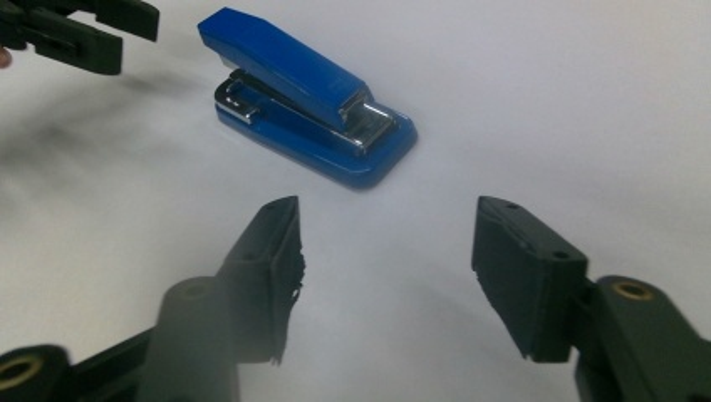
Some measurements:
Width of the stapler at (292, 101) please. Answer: 57 mm
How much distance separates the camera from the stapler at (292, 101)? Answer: 195 mm
